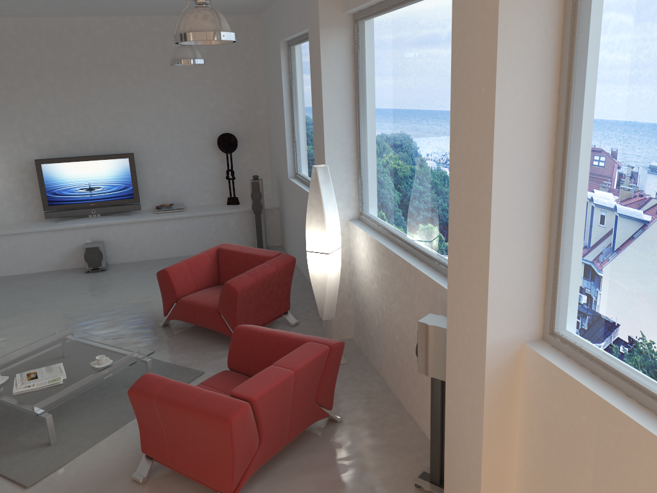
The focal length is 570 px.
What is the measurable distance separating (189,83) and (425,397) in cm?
650

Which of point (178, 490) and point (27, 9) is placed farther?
point (27, 9)

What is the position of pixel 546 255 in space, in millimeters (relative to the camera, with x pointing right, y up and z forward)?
(1010, -43, 2630)

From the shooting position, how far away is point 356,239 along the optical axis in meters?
5.15

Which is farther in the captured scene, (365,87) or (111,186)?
(111,186)

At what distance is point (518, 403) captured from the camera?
9.21 ft

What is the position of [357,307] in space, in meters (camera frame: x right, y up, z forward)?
(0.27, -0.57, 5.37)

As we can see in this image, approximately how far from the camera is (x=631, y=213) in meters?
2.15

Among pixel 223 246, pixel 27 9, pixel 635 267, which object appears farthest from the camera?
pixel 27 9

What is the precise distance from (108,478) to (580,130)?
3.48 meters

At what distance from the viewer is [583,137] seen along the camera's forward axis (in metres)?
2.35

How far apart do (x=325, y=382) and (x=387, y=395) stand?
0.86m

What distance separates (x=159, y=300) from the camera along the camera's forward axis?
6.91 metres

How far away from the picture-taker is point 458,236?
2814 mm

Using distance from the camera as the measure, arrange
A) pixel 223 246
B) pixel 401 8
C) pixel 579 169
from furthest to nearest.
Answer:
pixel 223 246, pixel 401 8, pixel 579 169

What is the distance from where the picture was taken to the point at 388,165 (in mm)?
4527

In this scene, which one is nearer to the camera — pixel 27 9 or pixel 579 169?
pixel 579 169

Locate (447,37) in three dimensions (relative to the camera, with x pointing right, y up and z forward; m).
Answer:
(0.70, 1.24, 3.37)

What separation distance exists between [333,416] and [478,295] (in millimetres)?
1937

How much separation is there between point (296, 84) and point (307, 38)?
95cm

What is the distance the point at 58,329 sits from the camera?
20.2 ft

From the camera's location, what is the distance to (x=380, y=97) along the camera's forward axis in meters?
4.54

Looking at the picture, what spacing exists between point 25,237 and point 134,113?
2.37 meters
